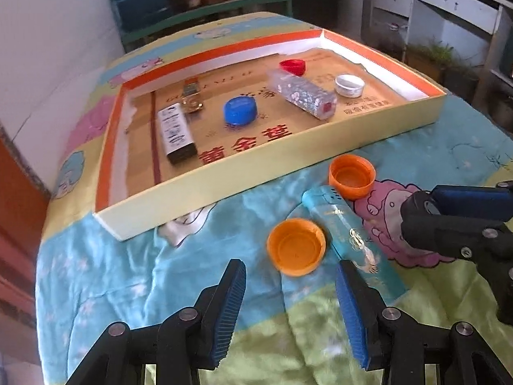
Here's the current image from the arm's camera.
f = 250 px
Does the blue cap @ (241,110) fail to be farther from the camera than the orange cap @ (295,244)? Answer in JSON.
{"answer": "no"}
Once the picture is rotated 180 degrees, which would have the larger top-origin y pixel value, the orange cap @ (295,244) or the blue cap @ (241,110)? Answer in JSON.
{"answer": "the blue cap"}
